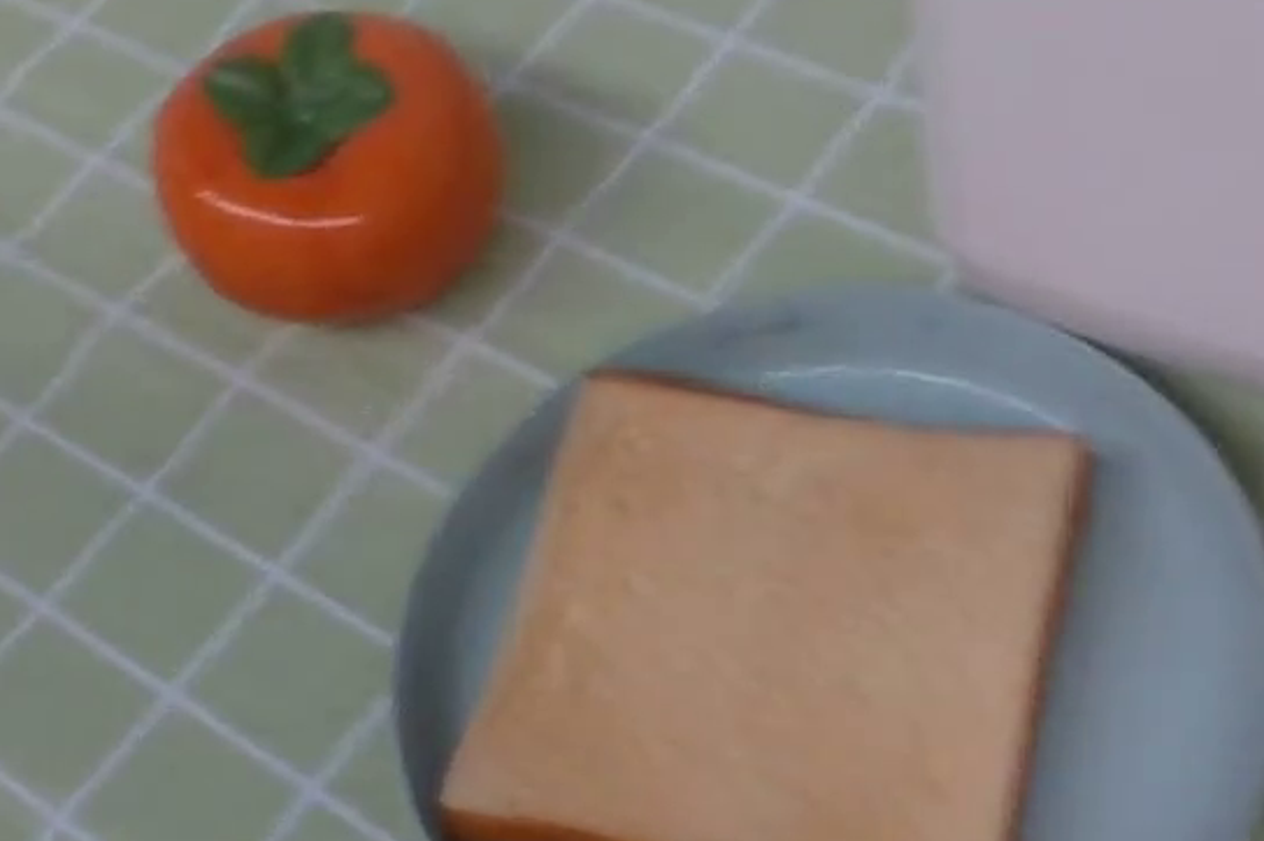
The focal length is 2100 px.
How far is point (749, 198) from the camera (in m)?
0.56
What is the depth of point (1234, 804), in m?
0.41
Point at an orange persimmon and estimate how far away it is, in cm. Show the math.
Position in the image: (324, 128)
Endpoints: (164, 213), (494, 123)
Apparent span = √((494 - 164)² + (213 - 123)²) = 342 px
Real span ≈ 8.7 cm
Distance from the camera = focal length × real span / apparent span = 2100 × 8.7 / 342 = 53.4 cm
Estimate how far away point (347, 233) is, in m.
0.52
